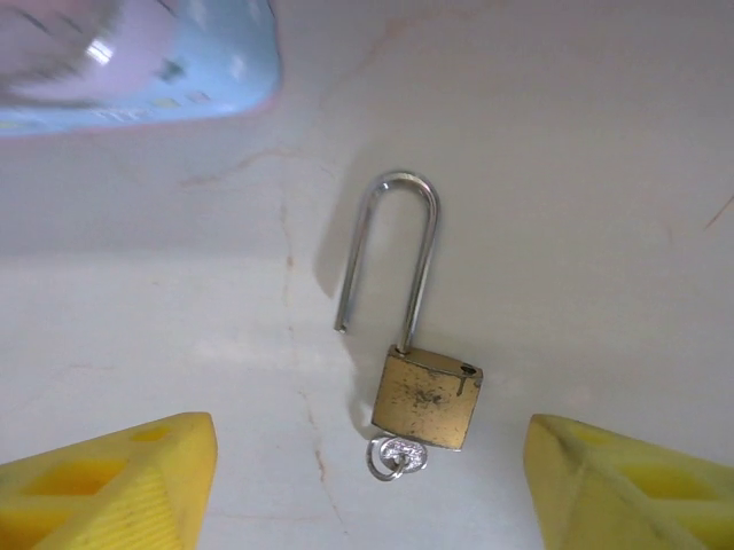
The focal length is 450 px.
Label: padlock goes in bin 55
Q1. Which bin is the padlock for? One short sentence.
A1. The padlock goes in bin 55.

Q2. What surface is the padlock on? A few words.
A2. A pale, veined, marble-like surface

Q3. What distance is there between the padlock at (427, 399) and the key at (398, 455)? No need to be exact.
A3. 3cm.

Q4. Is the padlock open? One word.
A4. Yes

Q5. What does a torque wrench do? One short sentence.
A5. It tightens a bolt or nut to a set torque.

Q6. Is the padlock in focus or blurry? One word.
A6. Focused

